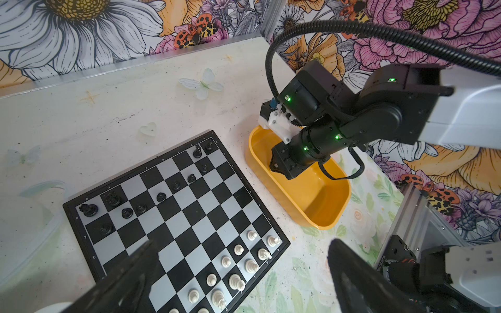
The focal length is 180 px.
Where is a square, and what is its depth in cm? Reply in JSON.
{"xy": [186, 240], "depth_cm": 30.6}
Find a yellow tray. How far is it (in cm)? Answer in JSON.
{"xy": [314, 198], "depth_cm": 43.7}
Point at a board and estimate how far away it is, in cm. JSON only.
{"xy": [195, 225], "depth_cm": 32.0}
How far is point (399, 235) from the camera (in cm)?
47.3
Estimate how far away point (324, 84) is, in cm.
23.1
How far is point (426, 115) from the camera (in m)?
0.174
